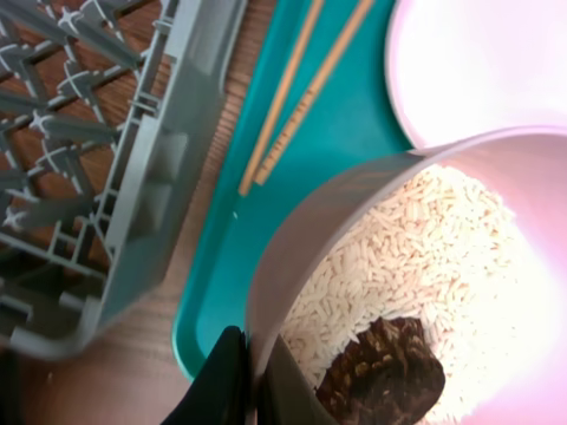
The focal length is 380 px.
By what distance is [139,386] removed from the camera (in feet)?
0.967

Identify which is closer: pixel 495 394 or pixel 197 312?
pixel 495 394

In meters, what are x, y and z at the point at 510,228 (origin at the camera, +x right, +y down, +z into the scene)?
(0.074, 0.005, 0.132)

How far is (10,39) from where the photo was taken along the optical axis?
24.9cm

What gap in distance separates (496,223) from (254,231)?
0.173 meters

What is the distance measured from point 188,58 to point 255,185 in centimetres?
11.1

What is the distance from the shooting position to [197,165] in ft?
0.855

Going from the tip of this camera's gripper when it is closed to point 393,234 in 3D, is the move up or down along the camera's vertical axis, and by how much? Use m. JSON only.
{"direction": "up", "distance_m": 0.027}

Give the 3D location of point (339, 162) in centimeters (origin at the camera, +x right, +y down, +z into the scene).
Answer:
(3.8, -3.5, 27.3)

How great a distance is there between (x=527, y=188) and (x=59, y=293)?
0.823ft

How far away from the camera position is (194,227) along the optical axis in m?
0.282

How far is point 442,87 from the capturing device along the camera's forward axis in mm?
265

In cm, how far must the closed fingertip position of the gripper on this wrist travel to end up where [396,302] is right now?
5.8

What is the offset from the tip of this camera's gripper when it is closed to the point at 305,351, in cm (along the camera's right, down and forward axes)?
(1.5, 0.9, 2.6)

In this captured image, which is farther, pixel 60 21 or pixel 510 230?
pixel 60 21

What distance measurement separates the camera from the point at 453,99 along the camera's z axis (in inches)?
10.46

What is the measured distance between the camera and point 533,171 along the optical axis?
0.115 meters

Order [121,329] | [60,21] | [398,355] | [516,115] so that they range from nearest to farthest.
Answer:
[398,355]
[60,21]
[516,115]
[121,329]

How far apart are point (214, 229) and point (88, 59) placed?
15.1cm

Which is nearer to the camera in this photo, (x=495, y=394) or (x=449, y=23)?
(x=495, y=394)

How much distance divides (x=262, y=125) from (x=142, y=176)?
0.366ft

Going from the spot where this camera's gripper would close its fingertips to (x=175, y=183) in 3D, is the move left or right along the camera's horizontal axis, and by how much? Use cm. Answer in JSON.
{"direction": "left", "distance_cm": 5.7}

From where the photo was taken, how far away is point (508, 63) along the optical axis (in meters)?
0.264

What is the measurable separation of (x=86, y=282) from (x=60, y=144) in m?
0.097

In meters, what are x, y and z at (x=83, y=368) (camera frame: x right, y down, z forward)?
(-0.161, 0.126, 0.294)

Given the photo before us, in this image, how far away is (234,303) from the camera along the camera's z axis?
28.3 cm

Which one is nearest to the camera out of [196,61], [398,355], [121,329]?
[398,355]
